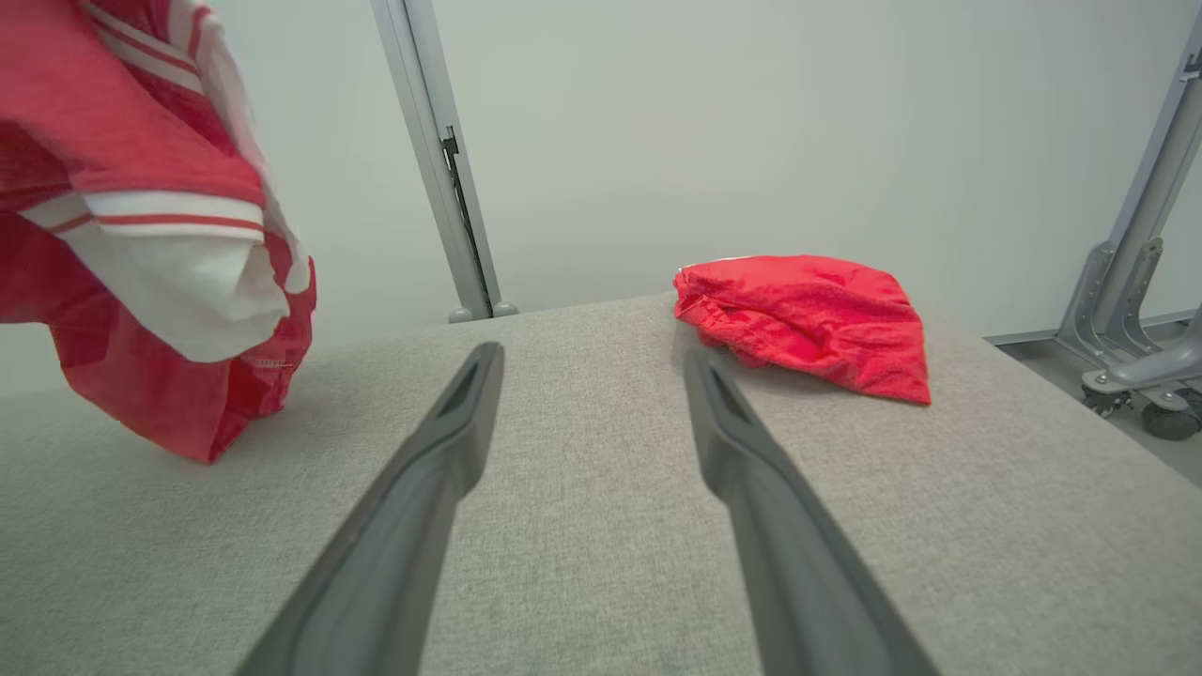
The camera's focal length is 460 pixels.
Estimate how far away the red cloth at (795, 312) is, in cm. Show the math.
True size ≈ 15.1 cm
Endpoints: (674, 283), (923, 344)
Apparent size = sqrt((923 - 674)^2 + (344 - 283)^2) = 256 px
Distance from the camera = focal length * true size / apparent size = 460 * 15.1 / 256 = 27.1 cm
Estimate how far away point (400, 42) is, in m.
0.53
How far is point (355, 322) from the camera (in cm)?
70.2
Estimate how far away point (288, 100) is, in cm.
54.7
